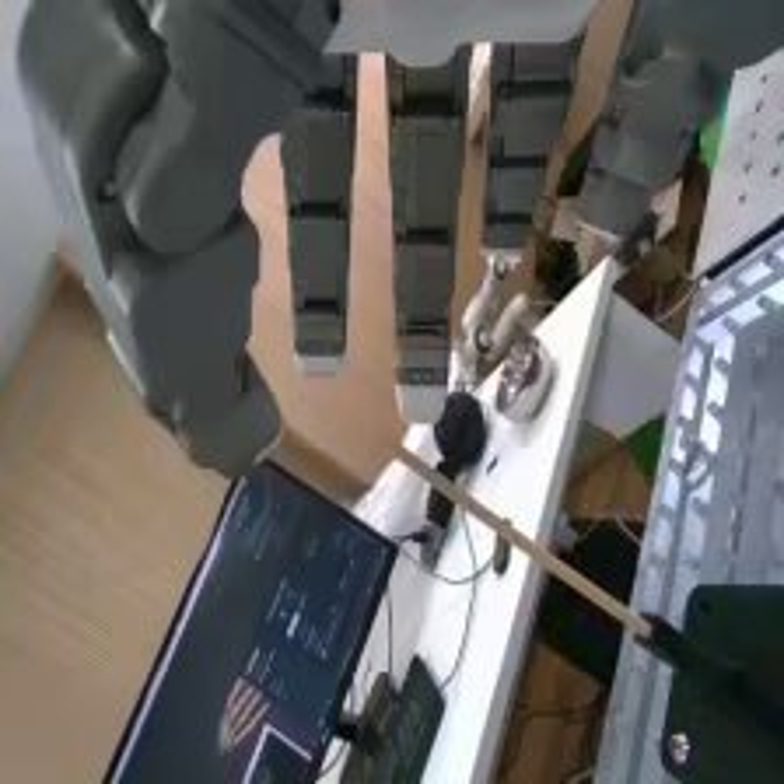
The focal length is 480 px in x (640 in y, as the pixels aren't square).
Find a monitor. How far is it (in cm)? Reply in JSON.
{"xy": [250, 677], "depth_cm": 83.9}
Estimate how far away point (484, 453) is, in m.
0.911
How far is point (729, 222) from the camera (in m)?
0.358
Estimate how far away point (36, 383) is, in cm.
246.2
